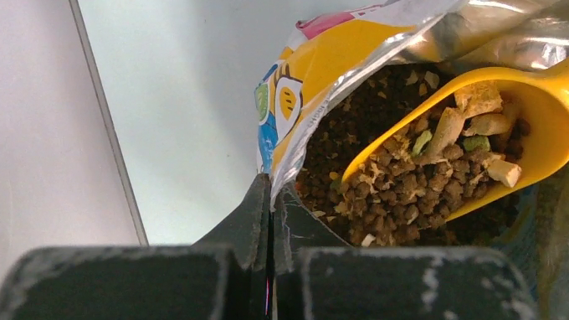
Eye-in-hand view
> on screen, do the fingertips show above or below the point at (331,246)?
In the photo, the fingertips are above the point at (331,246).
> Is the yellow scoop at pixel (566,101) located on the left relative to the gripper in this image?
No
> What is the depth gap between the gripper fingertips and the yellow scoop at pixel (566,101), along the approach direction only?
Still 1.8 centimetres.
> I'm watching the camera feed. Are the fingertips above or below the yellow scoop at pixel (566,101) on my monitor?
The fingertips appear below the yellow scoop at pixel (566,101) in the shot.
